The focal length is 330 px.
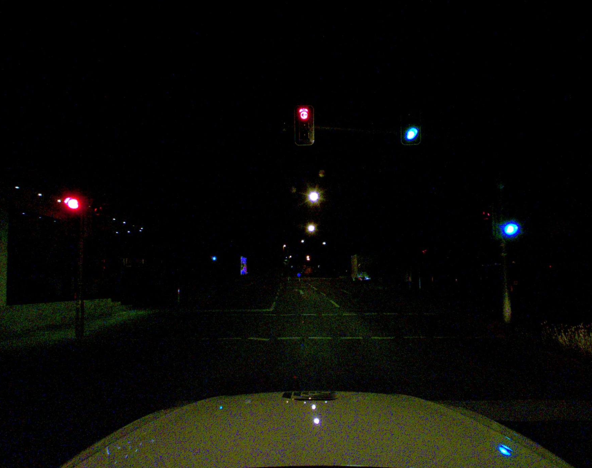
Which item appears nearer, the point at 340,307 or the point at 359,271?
the point at 340,307

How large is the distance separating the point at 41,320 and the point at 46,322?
18 centimetres

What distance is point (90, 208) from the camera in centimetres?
785

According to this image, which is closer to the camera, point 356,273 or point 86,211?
point 86,211

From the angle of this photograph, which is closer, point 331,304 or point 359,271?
point 331,304

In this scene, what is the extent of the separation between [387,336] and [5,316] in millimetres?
8549

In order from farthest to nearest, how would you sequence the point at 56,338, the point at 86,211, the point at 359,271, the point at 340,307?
the point at 359,271
the point at 340,307
the point at 86,211
the point at 56,338

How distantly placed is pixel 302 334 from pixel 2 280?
6773mm

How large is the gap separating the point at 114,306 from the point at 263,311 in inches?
202

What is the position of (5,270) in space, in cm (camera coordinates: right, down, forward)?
(-645, 83, 748)

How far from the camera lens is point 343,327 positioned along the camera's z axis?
8393mm

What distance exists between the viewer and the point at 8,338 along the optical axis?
23.6 ft

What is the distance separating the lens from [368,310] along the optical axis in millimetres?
11917

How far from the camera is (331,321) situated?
374 inches

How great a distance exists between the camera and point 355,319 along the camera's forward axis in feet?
31.9

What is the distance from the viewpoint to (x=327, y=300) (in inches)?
637

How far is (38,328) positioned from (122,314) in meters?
2.73

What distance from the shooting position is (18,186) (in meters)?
6.94

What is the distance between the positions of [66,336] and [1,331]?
4.15 ft

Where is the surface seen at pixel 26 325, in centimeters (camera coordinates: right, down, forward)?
(-638, 216, 783)

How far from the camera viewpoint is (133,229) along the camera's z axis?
11.9m

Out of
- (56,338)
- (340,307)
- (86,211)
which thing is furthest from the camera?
(340,307)

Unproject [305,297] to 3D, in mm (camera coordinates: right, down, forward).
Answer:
(634, 3502, 18104)
